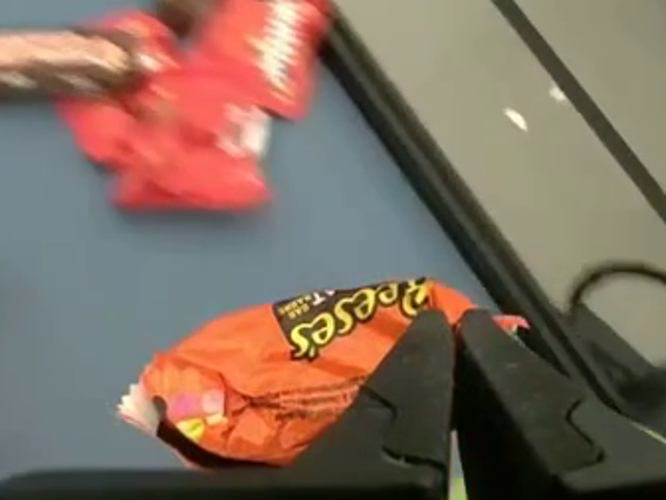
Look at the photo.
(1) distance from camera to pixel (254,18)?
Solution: 36.5 centimeters
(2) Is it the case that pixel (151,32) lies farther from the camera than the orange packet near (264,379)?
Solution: yes
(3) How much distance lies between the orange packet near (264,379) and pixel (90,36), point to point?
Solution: 28.9 centimeters
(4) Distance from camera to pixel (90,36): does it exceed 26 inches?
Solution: no
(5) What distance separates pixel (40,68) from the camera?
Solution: 32.1 centimeters
